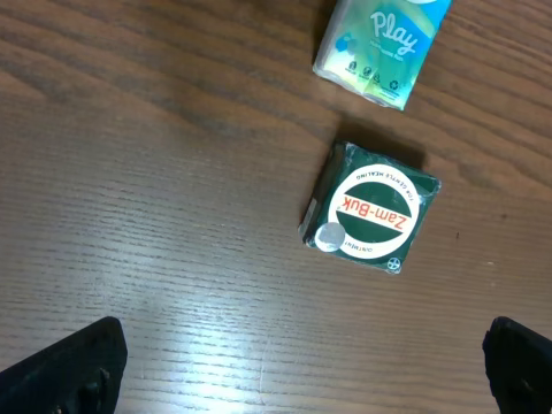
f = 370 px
lens-to-point x=176, y=106 distance (millimeters)	204
depth of point x=305, y=396 (millimeters)	261
far object point x=108, y=234 vs point x=430, y=29	point x=108, y=234
point x=305, y=396 distance from point x=116, y=29 (millimeters)	253
range to point x=331, y=167 (millimeters)	211
point x=255, y=96 depth (from camera) (millimeters)	209
